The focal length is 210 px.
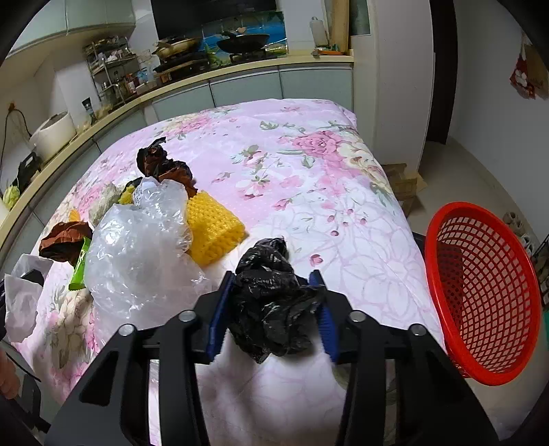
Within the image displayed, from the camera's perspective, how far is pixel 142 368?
0.054 meters

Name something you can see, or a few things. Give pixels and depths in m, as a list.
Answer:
- pink flowered cloth (309,165): 0.217 m

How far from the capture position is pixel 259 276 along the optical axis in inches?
4.03

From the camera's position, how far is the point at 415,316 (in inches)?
3.97

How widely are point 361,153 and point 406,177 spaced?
2.952 feet

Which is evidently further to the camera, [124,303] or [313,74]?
[313,74]

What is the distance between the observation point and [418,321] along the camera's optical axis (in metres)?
0.098

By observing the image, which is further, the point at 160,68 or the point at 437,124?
the point at 437,124

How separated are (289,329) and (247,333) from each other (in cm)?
2.3

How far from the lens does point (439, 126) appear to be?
1.454m

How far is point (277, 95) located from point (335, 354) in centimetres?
112.7

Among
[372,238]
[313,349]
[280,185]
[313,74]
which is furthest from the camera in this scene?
[313,74]

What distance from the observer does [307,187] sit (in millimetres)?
197

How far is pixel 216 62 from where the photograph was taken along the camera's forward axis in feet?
3.849

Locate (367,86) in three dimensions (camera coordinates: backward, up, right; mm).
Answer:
(-725, 623, 426)

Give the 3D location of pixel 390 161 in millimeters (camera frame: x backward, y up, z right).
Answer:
(-923, 325, 600)

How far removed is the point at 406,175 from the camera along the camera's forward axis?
917 mm

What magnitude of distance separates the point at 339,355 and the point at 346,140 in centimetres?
26.6
